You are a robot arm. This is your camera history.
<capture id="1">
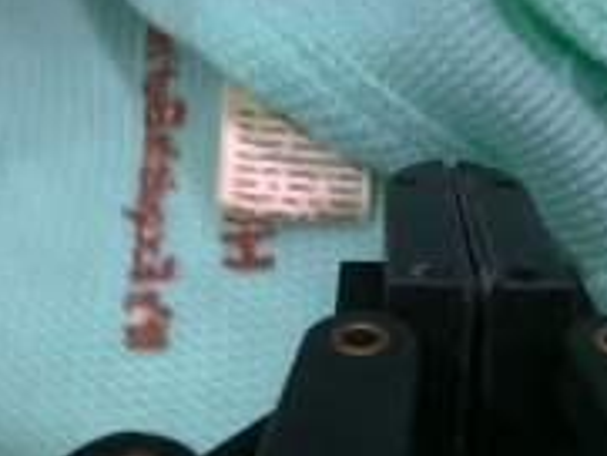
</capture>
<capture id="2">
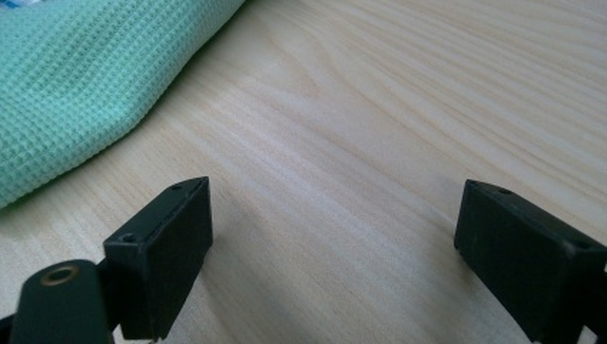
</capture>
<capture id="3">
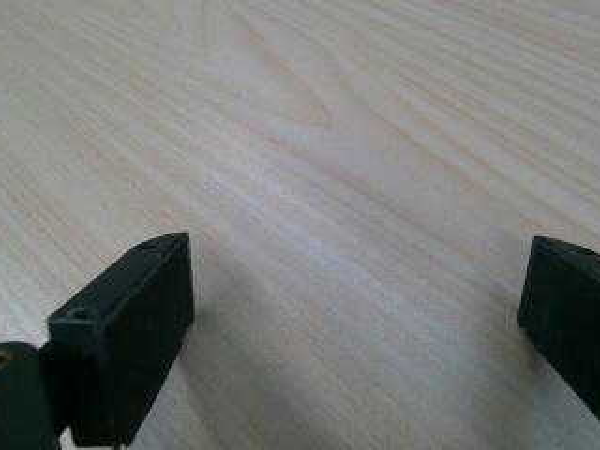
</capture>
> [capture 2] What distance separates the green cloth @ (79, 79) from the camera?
118 millimetres
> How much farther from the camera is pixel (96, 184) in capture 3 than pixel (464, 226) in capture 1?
42 millimetres
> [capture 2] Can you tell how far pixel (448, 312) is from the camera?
92 millimetres
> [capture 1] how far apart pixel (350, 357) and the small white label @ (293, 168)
53 millimetres
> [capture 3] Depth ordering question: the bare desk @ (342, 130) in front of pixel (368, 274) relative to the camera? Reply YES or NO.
NO
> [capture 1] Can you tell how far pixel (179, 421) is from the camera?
112 millimetres
